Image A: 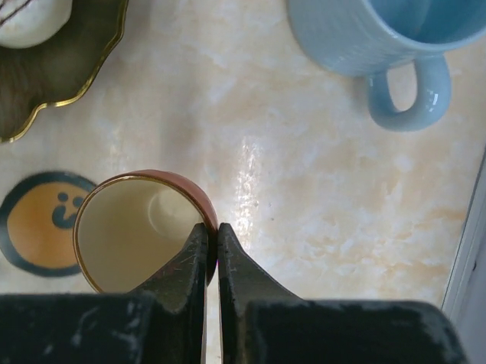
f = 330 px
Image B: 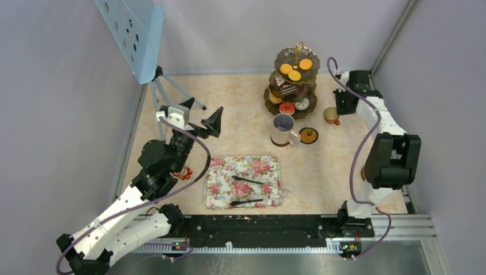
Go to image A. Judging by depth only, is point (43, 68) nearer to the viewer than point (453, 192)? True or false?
true

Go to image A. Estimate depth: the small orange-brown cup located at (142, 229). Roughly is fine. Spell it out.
seventeen centimetres

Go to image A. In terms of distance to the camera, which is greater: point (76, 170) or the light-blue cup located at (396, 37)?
point (76, 170)

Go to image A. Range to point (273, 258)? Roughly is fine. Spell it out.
twenty-seven centimetres

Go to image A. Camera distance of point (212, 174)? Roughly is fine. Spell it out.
twenty-five centimetres

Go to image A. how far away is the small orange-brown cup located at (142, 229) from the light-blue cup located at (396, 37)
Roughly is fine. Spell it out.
fifteen centimetres

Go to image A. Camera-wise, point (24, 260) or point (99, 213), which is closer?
point (99, 213)

